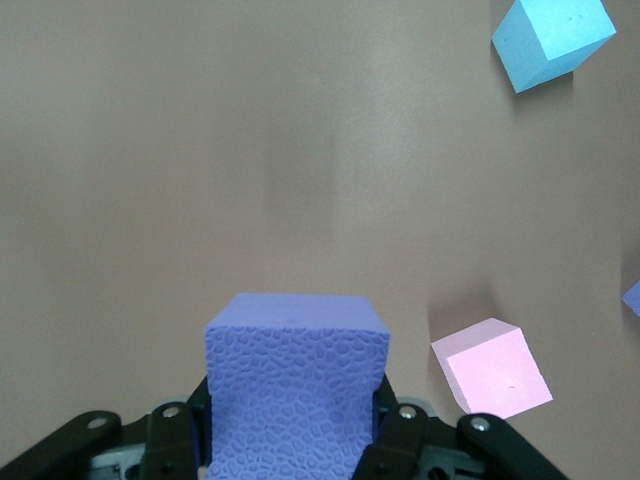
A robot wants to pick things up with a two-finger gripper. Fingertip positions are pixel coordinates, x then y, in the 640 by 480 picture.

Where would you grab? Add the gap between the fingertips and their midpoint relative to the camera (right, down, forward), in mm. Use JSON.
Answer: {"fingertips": [[432, 373], [538, 363]], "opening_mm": 90, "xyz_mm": [138, 106, 328]}

